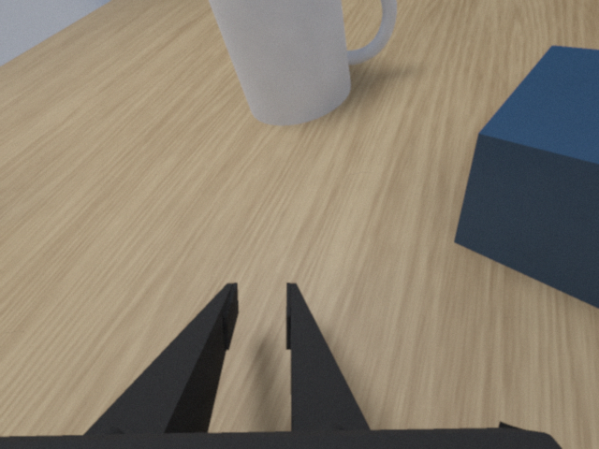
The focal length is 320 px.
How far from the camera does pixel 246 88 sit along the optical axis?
24.1cm

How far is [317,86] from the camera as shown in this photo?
228mm

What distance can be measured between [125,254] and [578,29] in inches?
14.01

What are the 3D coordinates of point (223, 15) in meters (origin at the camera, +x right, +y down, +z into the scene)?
(-0.047, -0.130, 0.201)

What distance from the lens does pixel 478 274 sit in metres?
0.141

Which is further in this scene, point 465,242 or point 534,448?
point 465,242

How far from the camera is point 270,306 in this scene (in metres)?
0.154

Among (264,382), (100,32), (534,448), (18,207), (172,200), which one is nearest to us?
(534,448)

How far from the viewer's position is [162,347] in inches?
6.05

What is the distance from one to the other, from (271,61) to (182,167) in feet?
0.329

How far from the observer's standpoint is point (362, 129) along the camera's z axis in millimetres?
224

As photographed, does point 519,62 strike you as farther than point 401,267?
Yes

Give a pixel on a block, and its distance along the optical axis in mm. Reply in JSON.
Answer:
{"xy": [541, 177], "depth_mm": 102}

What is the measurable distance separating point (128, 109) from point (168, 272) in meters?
0.233

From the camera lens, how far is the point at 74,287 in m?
0.192

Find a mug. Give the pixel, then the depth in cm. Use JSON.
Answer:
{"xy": [294, 54], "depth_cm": 20.8}

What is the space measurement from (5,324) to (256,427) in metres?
0.167

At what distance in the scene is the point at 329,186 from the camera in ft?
0.643

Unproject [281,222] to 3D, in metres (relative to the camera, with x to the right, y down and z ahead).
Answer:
(-0.011, -0.001, 0.187)
